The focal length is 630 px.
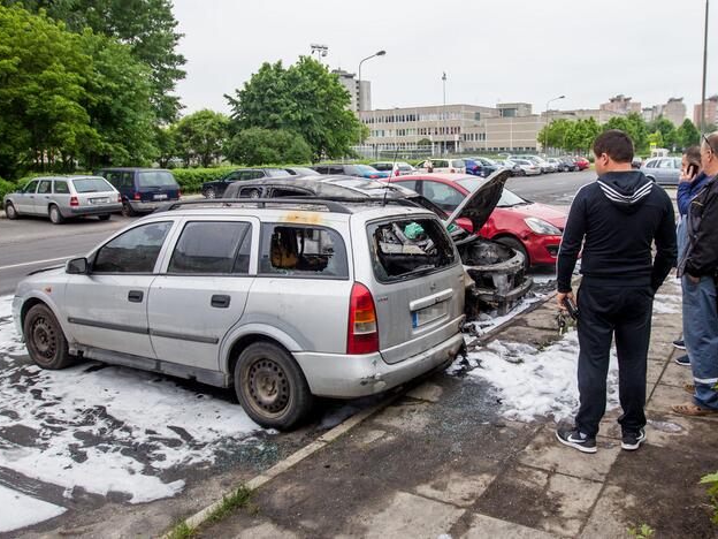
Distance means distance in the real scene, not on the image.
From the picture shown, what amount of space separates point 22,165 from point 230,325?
27.1 metres

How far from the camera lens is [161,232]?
18.1 feet

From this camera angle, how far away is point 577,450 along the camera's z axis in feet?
13.2

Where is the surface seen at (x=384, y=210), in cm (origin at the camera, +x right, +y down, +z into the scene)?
(21, -47, 501)

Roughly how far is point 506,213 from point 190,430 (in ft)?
21.5

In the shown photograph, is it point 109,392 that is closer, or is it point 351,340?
point 351,340

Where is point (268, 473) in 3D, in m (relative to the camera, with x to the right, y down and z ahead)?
(-0.56, 1.28, 3.98)

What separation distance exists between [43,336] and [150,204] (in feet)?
59.5

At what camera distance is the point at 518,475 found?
12.4 ft

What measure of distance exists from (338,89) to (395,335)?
52376 mm

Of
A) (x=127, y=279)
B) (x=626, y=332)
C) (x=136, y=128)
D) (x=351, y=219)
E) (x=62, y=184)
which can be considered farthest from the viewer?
(x=136, y=128)

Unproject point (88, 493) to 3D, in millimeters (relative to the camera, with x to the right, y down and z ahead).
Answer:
(-1669, 1381, 3968)

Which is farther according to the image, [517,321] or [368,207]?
[517,321]

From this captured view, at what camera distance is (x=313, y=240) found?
15.5 ft

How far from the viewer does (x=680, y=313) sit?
7427 mm

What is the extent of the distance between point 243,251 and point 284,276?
0.49m

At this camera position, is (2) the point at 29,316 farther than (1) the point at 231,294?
Yes

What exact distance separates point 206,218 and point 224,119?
46.0 meters

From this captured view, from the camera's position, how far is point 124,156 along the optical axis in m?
31.1

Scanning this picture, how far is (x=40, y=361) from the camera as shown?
631 centimetres

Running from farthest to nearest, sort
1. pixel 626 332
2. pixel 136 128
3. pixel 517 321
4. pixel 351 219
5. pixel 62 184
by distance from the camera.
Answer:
pixel 136 128 → pixel 62 184 → pixel 517 321 → pixel 351 219 → pixel 626 332

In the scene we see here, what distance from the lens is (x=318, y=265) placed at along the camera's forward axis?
4636 millimetres

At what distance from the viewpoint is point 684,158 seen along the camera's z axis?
6184 millimetres
